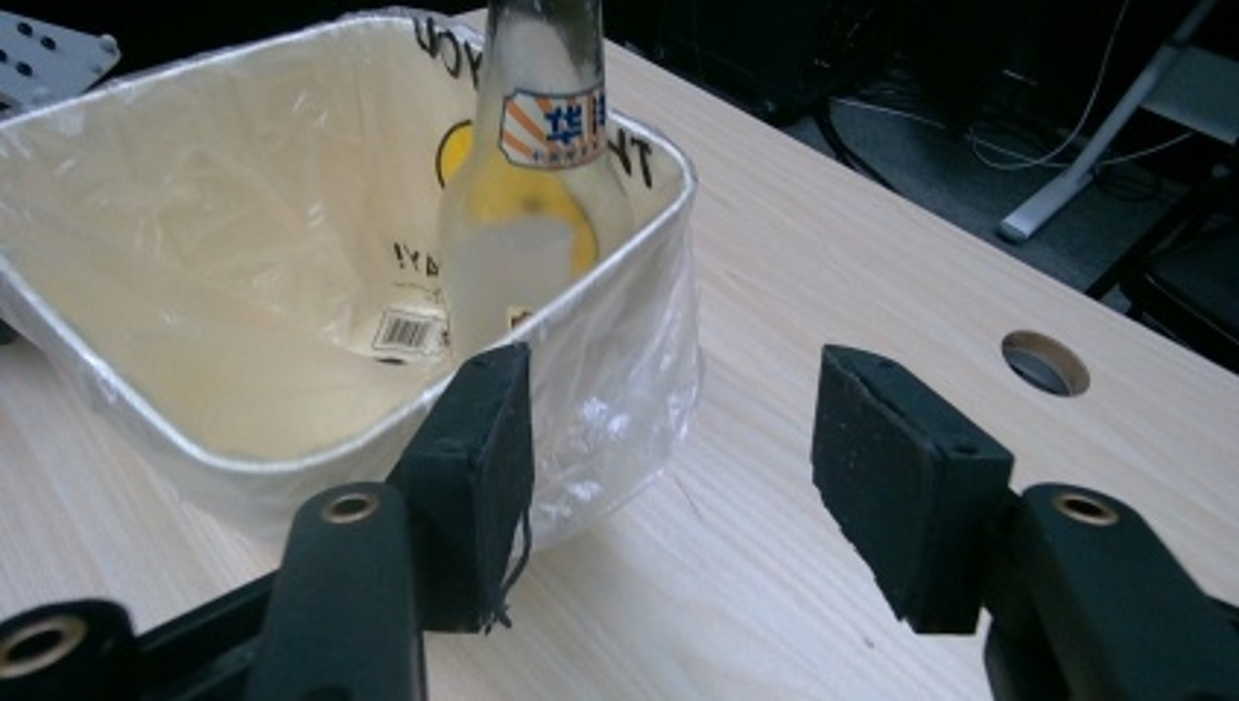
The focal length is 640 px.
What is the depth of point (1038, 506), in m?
0.066
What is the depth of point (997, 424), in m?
0.330
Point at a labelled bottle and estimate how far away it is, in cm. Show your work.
Location: (536, 211)
Edge pixels: (449, 183), (615, 169)
Size in pixels = sqrt((615 - 449)^2 + (183 - 169)^2) = 167 px
Physical size: about 5.0 cm
Depth = focal length * physical size / size in pixels = 640 * 5.0 / 167 = 19.2 cm
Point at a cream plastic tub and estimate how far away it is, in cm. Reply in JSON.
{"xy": [220, 188], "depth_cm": 22.7}
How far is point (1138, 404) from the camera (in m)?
0.352
